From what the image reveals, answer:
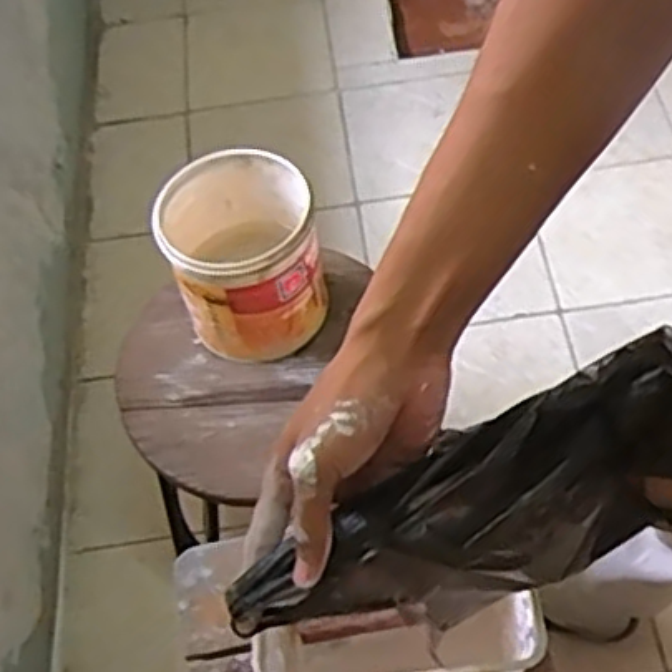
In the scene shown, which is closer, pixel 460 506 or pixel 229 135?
pixel 460 506

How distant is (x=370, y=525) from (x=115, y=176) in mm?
1447

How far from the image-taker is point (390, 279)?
1.507ft

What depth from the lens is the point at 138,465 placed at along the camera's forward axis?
4.834 ft

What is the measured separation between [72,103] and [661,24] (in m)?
1.551

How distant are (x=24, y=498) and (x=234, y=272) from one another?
1.938 ft

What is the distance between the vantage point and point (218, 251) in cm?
105.5

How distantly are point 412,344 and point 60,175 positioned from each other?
1377 mm

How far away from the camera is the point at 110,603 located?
1371mm

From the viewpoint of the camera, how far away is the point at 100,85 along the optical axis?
1.935 metres

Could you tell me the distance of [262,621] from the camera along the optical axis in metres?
0.511

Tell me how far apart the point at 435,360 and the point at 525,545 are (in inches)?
4.79

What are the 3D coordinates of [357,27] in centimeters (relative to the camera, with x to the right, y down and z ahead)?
(4.5, -63.5, 199.6)

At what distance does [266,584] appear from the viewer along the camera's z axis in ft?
1.630

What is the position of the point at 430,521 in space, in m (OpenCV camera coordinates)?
(0.049, 0.096, 0.489)

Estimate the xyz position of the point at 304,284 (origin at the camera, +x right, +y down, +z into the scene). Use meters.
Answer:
(-0.032, -0.051, 0.962)

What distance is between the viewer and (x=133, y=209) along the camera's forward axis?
1786 millimetres

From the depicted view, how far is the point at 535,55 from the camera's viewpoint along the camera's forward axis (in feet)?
1.351

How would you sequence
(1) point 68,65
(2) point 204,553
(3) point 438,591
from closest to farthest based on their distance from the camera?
(3) point 438,591
(2) point 204,553
(1) point 68,65

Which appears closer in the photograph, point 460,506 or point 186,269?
point 460,506

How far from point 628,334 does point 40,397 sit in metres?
0.930

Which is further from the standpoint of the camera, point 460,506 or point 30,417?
point 30,417

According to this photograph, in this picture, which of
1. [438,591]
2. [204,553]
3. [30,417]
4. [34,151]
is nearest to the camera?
[438,591]
